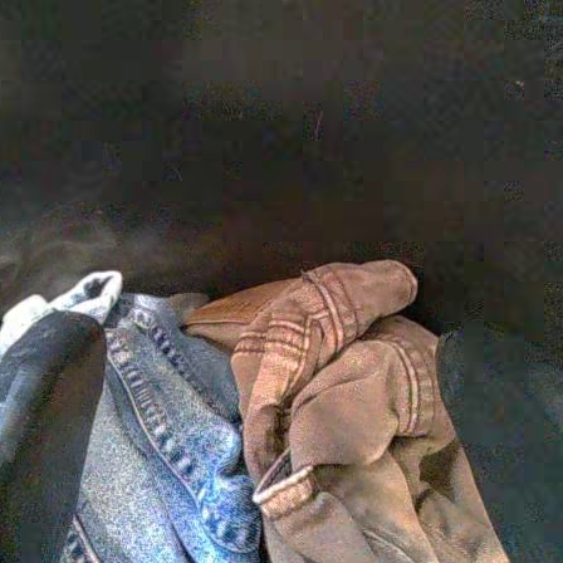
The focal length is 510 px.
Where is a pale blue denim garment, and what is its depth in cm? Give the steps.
Location: (174, 387)
Edges: (133, 441), (239, 417)
Size in the image = √((239 − 133)² + (441 − 417)²) = 109 px
Real size ≈ 4.1 cm
Distance = focal length × real size ÷ size in the image = 510 × 4.1 ÷ 109 = 19.2 cm
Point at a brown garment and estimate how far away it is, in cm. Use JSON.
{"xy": [355, 456], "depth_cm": 15.7}
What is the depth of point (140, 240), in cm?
23.6
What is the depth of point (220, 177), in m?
0.19
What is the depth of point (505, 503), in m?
0.08
